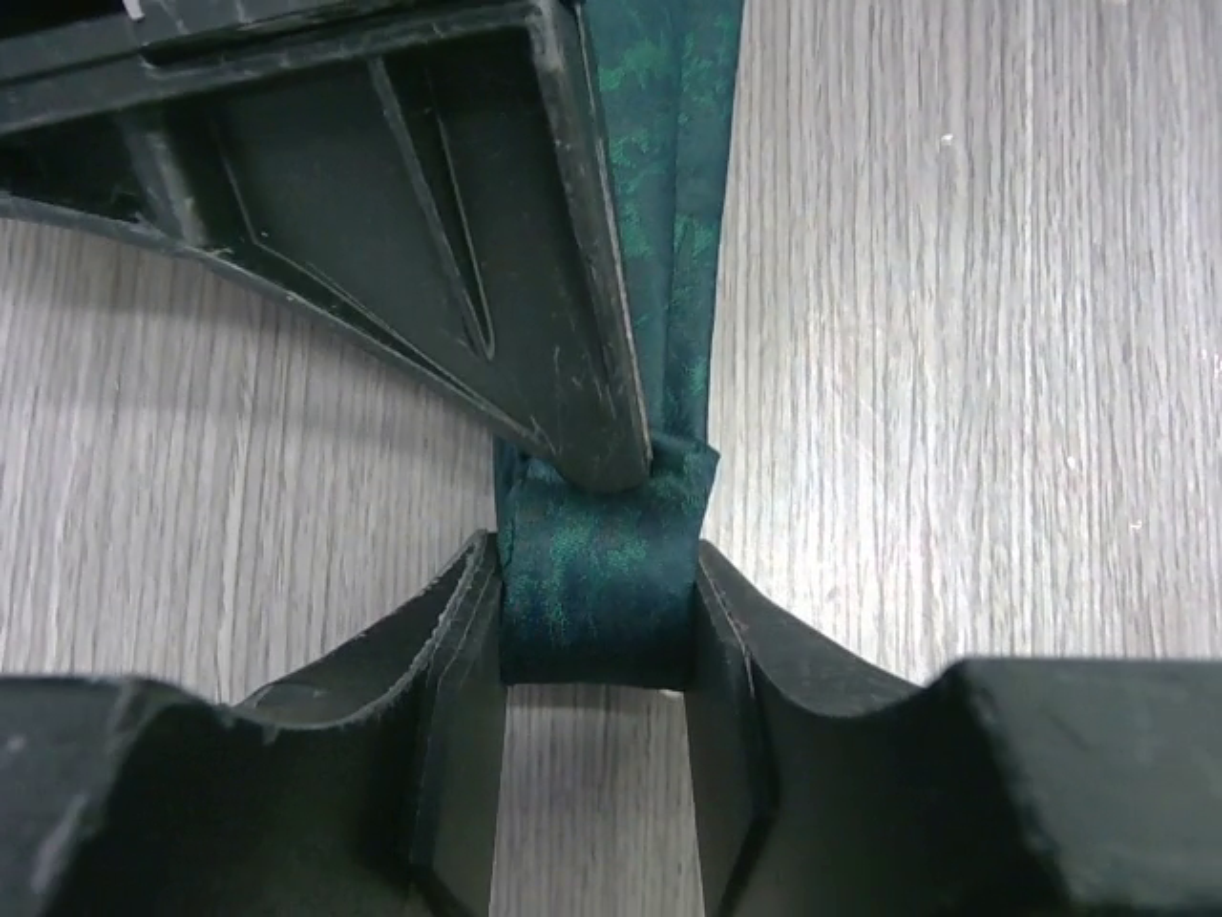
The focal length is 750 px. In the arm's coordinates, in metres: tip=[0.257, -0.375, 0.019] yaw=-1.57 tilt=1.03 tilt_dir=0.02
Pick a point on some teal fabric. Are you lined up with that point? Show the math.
Teal fabric: pixel (600, 568)
Going straight down, the gripper lands at: (596, 554)
Gap right in the picture ≈ 0.002 m
Gap up in the picture ≈ -0.003 m
Picture right, in the arm's axes = (cos(yaw), sin(yaw)) = (cos(-1.57), sin(-1.57)) = (0.001, -1.000)
Picture up, in the arm's axes = (-sin(yaw), cos(yaw)) = (1.000, 0.001)
Move = gap right × picture right + gap up × picture up = 0.002 × (0.001, -1.000) + (-0.003) × (1.000, 0.001) = (-0.003, -0.002) m
Target = tip + move = (0.257, -0.375) + (-0.003, -0.002) = (0.254, -0.377) m
Distance to move = √((-0.003)² + (-0.002)²) = 0.004 m
Lined up (within 0.02 m)? 0.004 < 0.02, so yes
